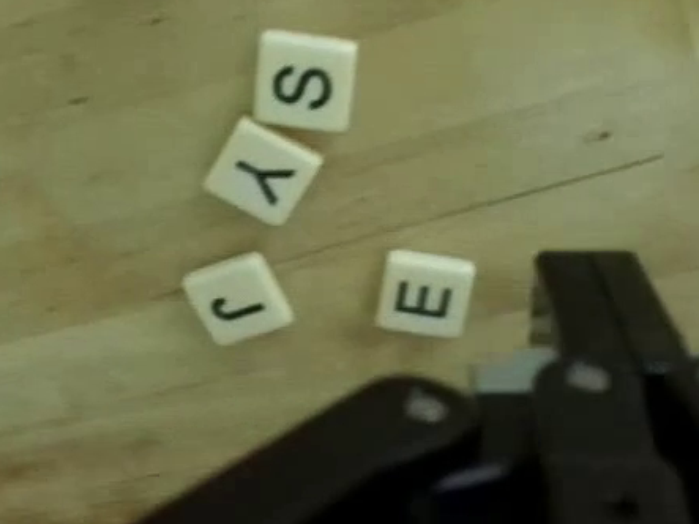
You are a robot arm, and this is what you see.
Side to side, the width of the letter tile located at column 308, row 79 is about 1.9 cm.
